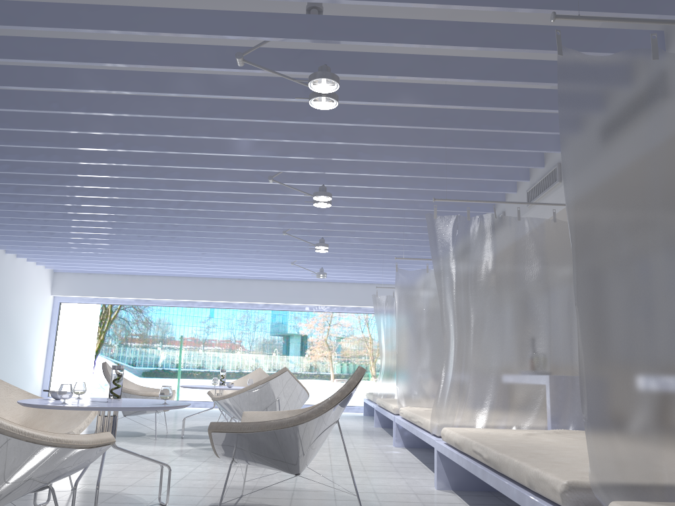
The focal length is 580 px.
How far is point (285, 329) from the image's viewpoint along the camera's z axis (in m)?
12.9

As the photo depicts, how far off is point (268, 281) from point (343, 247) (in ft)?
11.3

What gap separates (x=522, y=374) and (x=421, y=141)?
187cm

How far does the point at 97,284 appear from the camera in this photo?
11241 mm

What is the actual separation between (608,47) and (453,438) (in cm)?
234

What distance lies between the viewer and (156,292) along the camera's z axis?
11238 mm

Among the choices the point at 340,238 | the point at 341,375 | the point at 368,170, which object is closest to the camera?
the point at 368,170

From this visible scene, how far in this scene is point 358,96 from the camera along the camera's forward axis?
12.5 feet

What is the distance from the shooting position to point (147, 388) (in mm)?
6675

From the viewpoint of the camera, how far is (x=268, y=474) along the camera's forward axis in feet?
13.6

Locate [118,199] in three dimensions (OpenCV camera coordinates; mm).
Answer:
(-2442, -591, 6512)

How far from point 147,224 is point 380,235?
3008mm

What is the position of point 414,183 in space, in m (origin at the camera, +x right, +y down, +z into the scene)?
(0.74, -0.66, 5.55)

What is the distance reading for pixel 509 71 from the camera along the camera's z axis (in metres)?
3.50

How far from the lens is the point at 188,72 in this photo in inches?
187

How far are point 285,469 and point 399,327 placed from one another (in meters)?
3.46

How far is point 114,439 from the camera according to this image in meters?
2.21

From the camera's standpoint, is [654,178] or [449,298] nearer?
[654,178]

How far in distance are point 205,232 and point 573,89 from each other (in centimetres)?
645

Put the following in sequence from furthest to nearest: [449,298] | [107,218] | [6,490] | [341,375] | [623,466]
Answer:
[341,375]
[107,218]
[449,298]
[6,490]
[623,466]

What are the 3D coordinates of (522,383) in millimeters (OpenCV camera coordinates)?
(1266, 892, 4004)

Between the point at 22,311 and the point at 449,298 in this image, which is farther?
the point at 22,311

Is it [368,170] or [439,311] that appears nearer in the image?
[368,170]
